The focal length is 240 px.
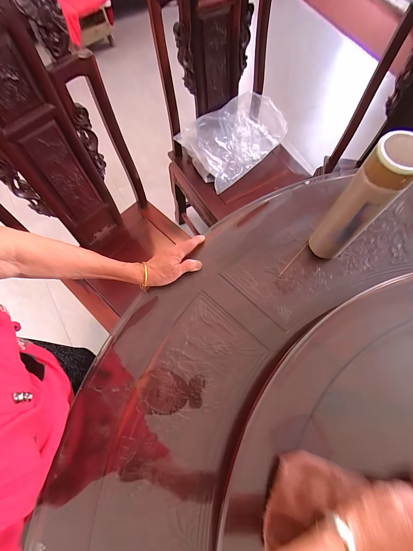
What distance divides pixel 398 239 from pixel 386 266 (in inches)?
3.09

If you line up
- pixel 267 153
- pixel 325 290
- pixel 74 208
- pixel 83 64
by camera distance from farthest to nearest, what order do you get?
pixel 267 153, pixel 74 208, pixel 83 64, pixel 325 290

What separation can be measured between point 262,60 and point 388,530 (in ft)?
5.430

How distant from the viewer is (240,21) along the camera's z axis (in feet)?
3.128

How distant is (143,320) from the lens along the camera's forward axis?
0.458m

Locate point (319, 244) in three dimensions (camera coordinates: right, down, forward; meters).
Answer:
(0.225, -0.052, 0.512)

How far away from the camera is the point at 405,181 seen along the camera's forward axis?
357 mm

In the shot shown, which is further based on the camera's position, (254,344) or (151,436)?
(254,344)

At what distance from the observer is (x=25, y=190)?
0.679 m

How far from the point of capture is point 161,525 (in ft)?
1.055

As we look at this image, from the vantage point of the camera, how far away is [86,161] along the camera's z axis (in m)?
0.769

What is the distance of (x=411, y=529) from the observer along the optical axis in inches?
9.66

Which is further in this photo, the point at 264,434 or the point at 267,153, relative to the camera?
the point at 267,153

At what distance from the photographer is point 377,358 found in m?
0.386

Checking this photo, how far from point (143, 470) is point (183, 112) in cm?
130.2

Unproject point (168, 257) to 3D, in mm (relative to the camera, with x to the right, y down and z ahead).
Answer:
(-75, -27, 479)

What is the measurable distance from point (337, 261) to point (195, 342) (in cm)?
35.2

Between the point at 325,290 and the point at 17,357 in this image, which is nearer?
the point at 17,357

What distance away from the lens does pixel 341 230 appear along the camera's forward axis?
45.9cm

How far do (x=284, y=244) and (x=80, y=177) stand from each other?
24.87 inches

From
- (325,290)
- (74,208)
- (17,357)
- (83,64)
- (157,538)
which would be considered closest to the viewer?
(17,357)

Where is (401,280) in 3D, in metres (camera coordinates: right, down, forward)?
(0.351, 0.017, 0.454)

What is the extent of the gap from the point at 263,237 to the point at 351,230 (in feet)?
0.542
